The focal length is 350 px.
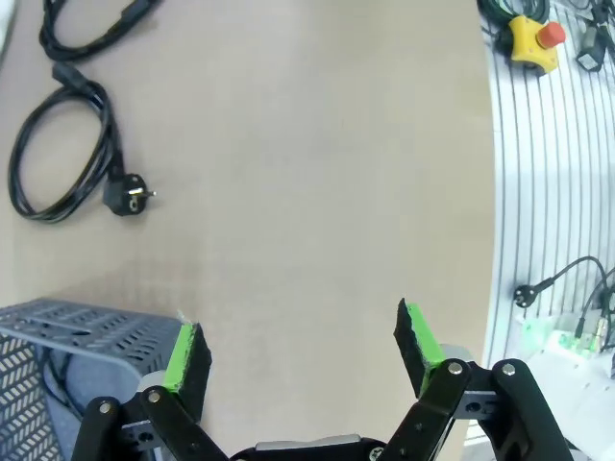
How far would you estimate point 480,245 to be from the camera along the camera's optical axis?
1.051 feet

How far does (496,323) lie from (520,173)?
234 mm

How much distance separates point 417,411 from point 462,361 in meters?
0.028

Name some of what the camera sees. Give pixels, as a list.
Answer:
- cable (61,155)

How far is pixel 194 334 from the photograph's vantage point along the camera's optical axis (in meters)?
0.125

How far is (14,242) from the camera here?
0.298 metres

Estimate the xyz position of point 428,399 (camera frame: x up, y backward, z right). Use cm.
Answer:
(-4.4, -8.3, 3.2)

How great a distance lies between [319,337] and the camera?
1.045 feet

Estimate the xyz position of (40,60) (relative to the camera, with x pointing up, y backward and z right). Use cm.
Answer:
(20.8, -28.5, -31.8)

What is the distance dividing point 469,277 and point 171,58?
368 mm

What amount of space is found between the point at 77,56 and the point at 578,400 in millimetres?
759

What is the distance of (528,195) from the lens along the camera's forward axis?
46.5 cm

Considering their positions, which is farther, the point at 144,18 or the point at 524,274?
the point at 524,274

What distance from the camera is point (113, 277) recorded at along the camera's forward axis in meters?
0.306

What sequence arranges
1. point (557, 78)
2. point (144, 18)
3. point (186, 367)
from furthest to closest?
point (557, 78) > point (144, 18) > point (186, 367)

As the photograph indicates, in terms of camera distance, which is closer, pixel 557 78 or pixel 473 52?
pixel 473 52

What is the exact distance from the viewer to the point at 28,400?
0.891 ft

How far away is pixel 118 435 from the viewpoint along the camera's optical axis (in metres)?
0.080
